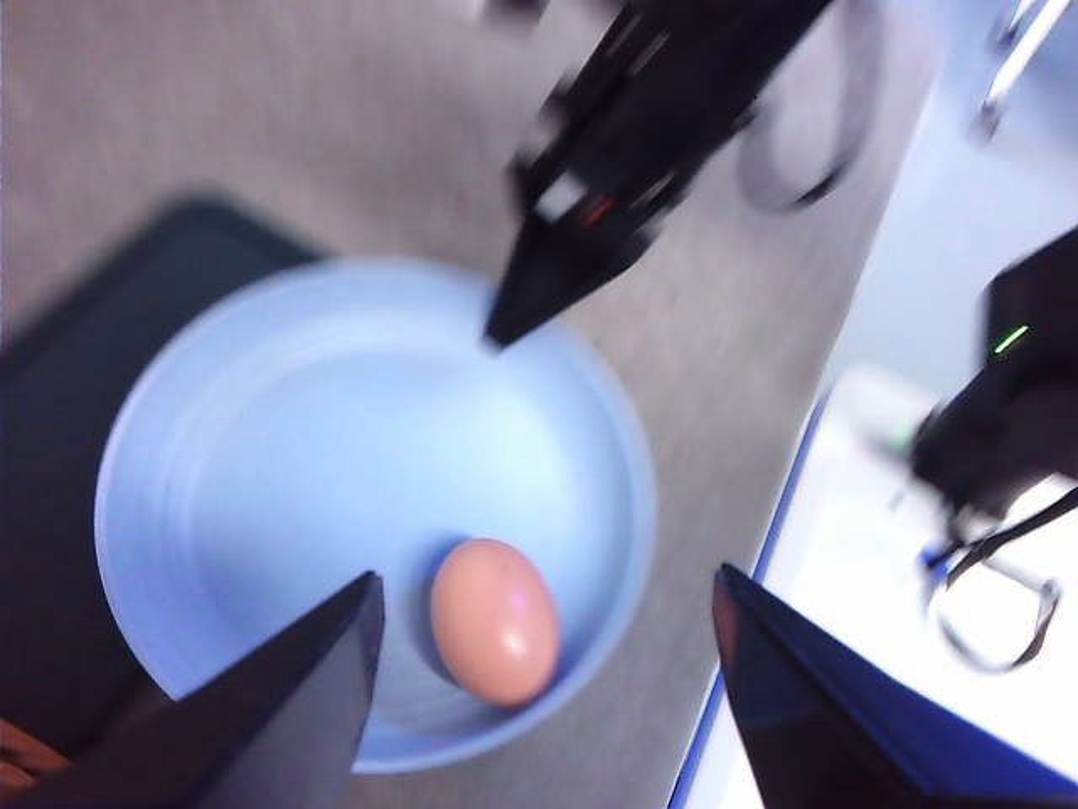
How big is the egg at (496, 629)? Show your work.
Actual span ≈ 6.0 cm
Endpoints: (496, 540), (496, 703)
Span in the image = 703 − 540 = 163 px
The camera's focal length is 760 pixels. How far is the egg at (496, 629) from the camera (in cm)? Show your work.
Distance from the camera = focal length × actual span / span in the image = 760 × 6.0 / 163 = 28.0 cm
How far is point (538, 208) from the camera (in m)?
0.299
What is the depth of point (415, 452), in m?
0.345
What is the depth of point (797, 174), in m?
0.573
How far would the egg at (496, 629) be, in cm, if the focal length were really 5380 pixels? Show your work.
Distance from the camera = focal length × actual span / span in the image = 5380 × 6.0 / 163 = 198.0 cm
